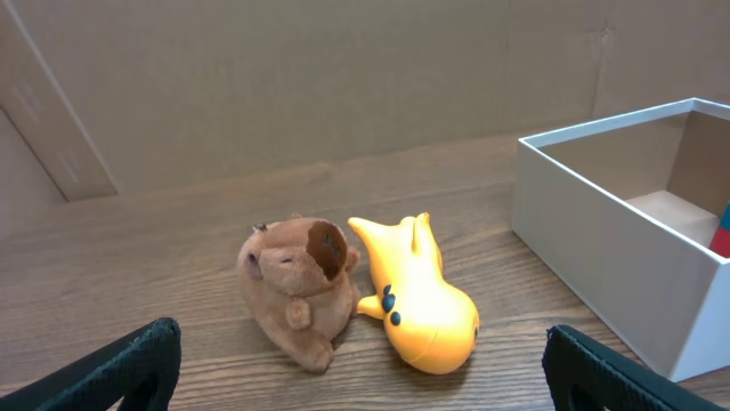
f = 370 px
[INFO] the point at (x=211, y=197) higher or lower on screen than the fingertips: higher
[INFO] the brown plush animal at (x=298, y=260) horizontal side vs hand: left
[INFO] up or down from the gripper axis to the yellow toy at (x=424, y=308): down
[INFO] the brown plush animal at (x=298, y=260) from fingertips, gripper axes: 2 in to the left, 3 in down, 5 in forward
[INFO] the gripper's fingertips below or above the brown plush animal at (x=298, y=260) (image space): below
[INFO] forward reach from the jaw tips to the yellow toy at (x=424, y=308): 5 in
